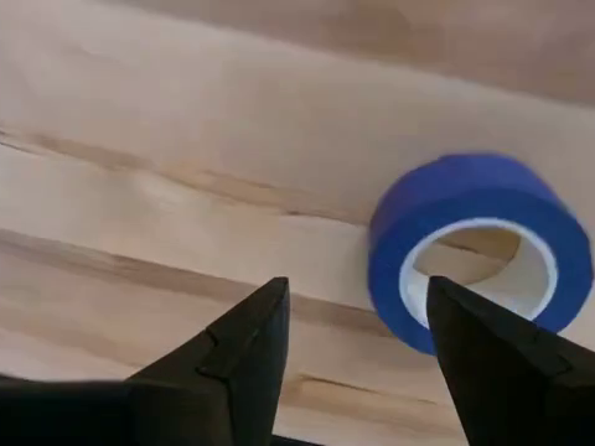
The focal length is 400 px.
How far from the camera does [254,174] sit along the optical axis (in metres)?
0.142

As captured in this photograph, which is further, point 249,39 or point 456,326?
point 249,39

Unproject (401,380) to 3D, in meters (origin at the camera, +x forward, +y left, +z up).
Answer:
(0.183, -0.048, -0.073)

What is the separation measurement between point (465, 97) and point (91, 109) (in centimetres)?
12.2

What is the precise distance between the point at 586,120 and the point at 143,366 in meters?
0.214

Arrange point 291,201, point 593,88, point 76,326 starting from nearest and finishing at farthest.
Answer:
point 593,88, point 291,201, point 76,326

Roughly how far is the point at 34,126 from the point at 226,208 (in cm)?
7.3

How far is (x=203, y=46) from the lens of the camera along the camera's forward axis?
0.402ft

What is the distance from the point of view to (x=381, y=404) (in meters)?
0.192

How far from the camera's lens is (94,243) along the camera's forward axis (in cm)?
17.2

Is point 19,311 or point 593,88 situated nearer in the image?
point 593,88

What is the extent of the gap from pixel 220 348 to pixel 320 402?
148 millimetres

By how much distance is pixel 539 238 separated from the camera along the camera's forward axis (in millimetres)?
100

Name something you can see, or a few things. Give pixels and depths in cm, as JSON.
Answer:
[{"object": "purple roll", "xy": [481, 253], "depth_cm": 13.3}]

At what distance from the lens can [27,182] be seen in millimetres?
162

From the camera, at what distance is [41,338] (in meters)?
0.213

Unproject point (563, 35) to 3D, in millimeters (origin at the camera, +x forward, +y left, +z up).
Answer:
(102, -71, 50)

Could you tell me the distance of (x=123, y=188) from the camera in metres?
0.155
